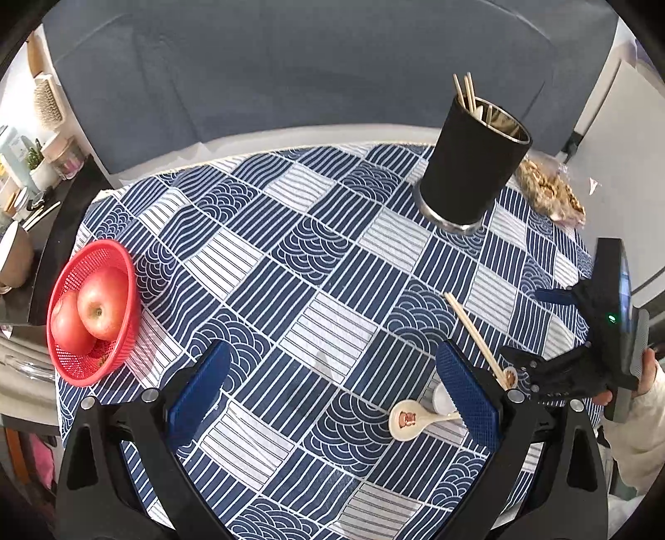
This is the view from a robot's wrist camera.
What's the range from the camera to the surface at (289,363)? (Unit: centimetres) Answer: Around 24 cm.
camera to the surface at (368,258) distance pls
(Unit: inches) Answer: Around 12 in.
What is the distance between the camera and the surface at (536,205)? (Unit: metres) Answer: Around 0.35 m.
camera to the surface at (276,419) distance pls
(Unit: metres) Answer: Around 0.21 m.
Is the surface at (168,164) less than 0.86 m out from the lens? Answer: Yes.
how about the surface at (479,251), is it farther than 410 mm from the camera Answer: No.
